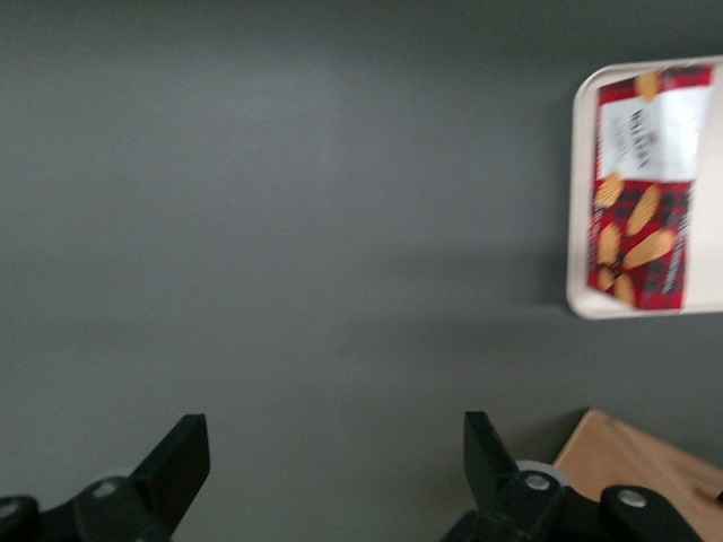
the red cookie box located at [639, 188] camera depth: 40.3 centimeters.
